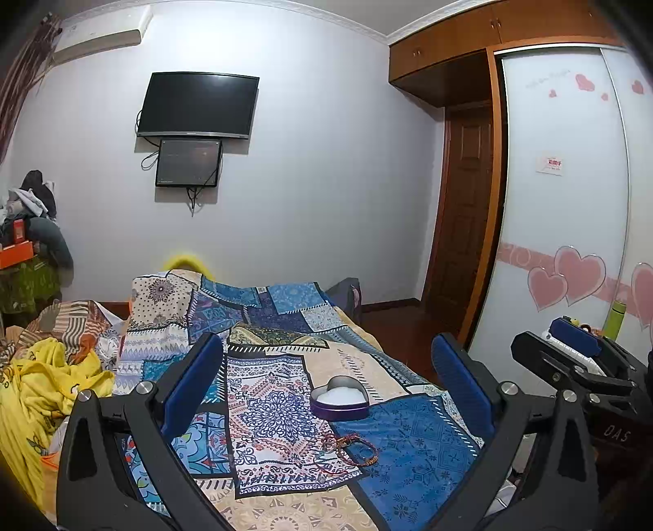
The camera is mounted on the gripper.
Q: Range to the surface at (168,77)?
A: 96.4 cm
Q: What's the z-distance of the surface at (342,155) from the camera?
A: 167.9 cm
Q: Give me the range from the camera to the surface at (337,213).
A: 178.5 cm
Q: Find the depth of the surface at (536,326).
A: 84.5 cm
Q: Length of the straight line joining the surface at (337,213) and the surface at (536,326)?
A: 146.6 cm
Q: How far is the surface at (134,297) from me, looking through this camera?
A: 62.4 cm
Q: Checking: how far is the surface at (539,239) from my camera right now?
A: 84.8 cm
